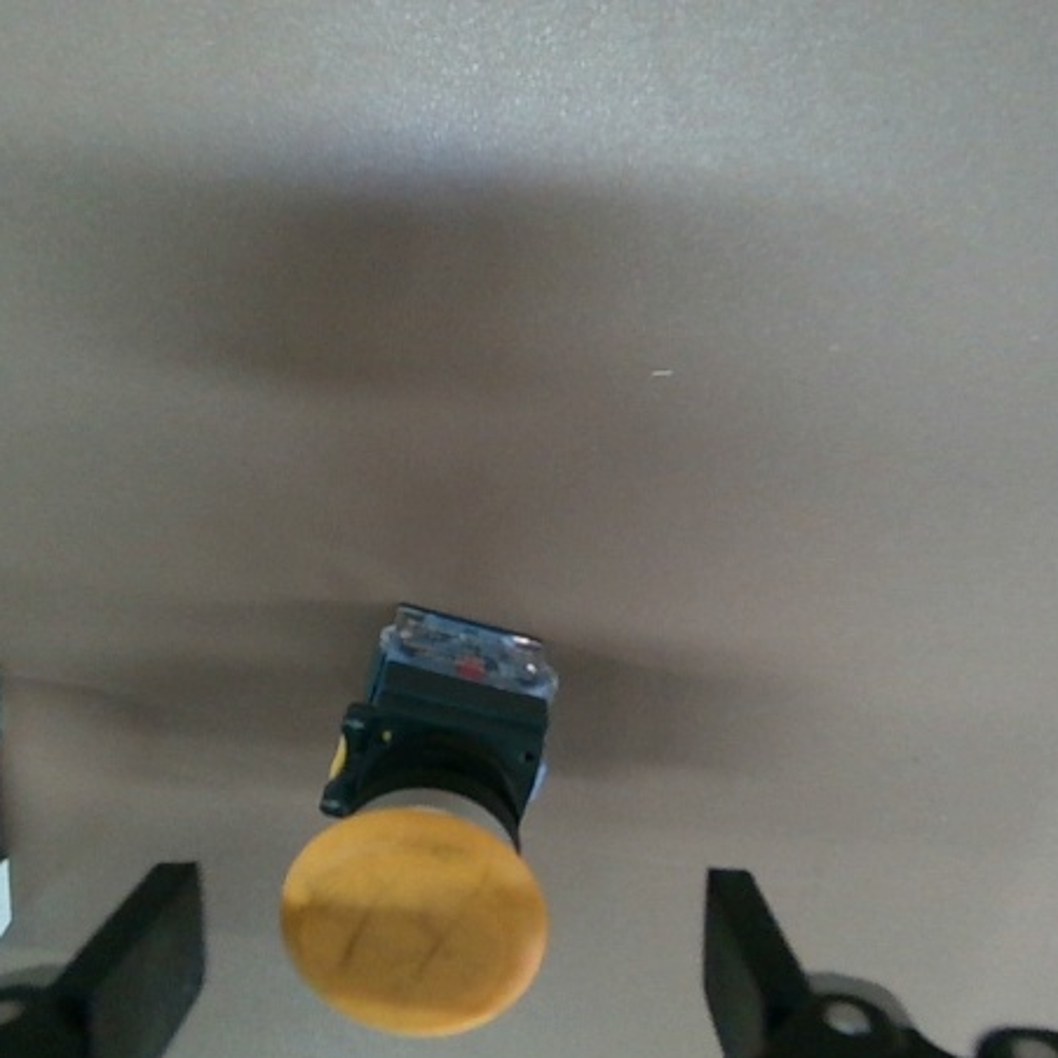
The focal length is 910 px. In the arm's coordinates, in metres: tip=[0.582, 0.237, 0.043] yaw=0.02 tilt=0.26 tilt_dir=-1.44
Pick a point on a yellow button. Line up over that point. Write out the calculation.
Yellow button: at (418, 923)
Where the gripper would land: (462, 897)
Offset right in the picture ≈ -0.005 m
Offset up in the picture ≈ 0.023 m (as if seen from straight overhead; perspective puts the point's pixel below the landing spot)
Picture right, in the arm's axes = (cos(yaw), sin(yaw)) = (cos(0.02), sin(0.02)) = (1.000, 0.020)
Picture up, in the arm's axes = (-sin(yaw), cos(yaw)) = (-0.020, 1.000)
Move = offset right × picture right + offset up × picture up = -0.005 × (1.000, 0.020) + 0.023 × (-0.020, 1.000) = (-0.005, 0.023) m
Goal = tip + move = (0.582, 0.237) + (-0.005, 0.023) = (0.577, 0.260) m
Length of the move = √((-0.005)² + 0.023²) = 0.024 m
Lined up before moving (within 0.02 m)? 0.024 ≥ 0.02, so no
